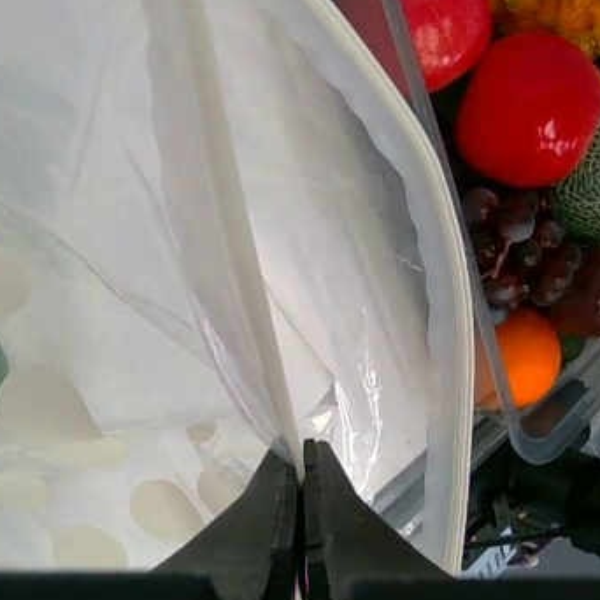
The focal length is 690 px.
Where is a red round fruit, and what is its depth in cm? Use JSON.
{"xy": [535, 97], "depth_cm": 35.5}
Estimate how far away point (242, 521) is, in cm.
9.6
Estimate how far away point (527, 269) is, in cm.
38.8
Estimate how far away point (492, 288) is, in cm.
38.3
